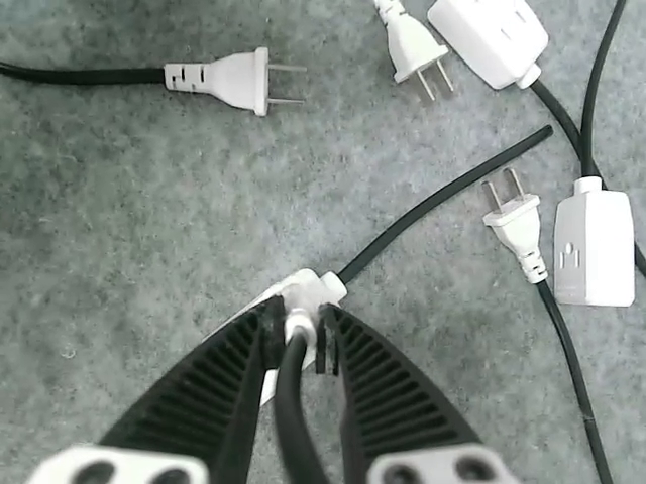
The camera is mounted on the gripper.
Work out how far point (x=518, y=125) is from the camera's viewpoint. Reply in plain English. In camera coordinates, point (x=518, y=125) has a depth of 21.8 centimeters.
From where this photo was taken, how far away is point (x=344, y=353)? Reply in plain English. The distance between the lens and point (x=344, y=353) is 11.0 centimeters.
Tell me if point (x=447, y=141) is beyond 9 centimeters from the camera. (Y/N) Y
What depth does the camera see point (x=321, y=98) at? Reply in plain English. The z-distance from the camera to point (x=321, y=98) is 19.2 centimeters.
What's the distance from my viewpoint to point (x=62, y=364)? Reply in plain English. Measured from the camera, point (x=62, y=364) is 15.9 centimeters away.
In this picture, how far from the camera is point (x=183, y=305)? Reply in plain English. From the lens, point (x=183, y=305) is about 17.1 centimeters away.
